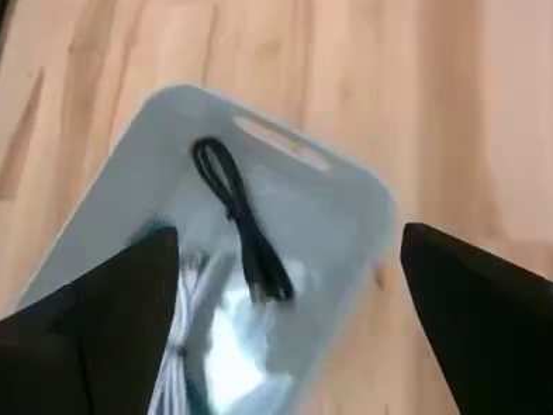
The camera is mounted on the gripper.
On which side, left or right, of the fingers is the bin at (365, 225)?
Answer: right
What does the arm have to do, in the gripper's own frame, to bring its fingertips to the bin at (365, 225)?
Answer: 6.0 centimetres to the right, 7.2 centimetres down, 15.0 centimetres forward
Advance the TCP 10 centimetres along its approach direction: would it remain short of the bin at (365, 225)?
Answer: yes
